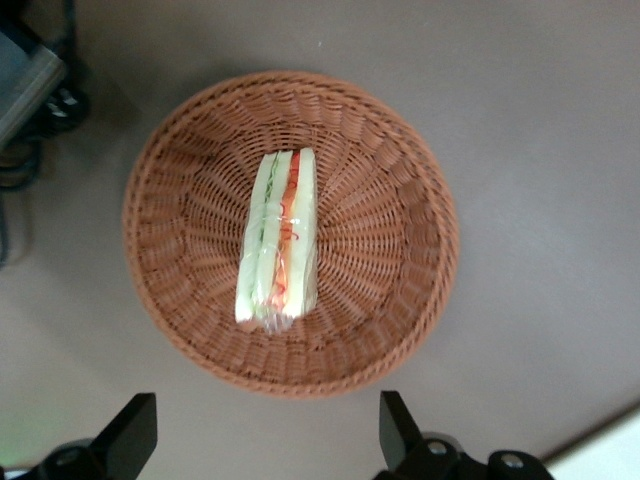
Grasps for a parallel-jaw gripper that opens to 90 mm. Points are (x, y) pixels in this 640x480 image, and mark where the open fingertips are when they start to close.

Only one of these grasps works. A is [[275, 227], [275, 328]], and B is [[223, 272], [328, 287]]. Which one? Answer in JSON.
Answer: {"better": "B", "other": "slips"}

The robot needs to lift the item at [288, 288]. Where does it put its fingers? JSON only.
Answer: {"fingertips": [[228, 265], [323, 270]]}

